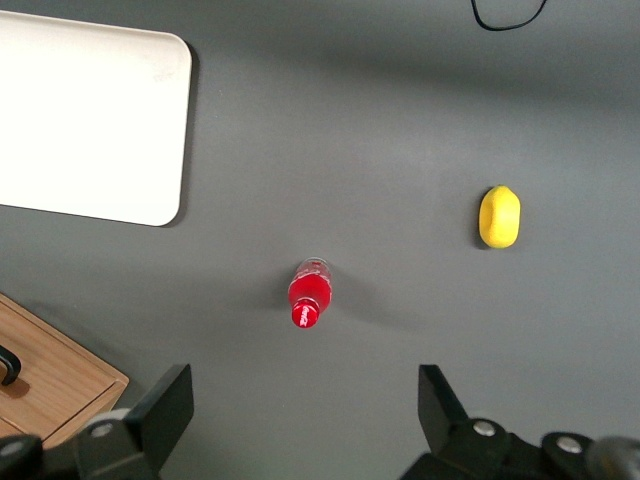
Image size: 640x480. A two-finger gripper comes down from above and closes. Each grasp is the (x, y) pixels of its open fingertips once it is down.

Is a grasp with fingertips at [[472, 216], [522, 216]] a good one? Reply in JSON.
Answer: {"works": true}

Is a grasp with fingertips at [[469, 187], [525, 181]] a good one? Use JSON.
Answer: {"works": false, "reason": "slips"}

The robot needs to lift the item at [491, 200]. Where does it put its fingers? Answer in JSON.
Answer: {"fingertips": [[467, 220], [526, 215]]}

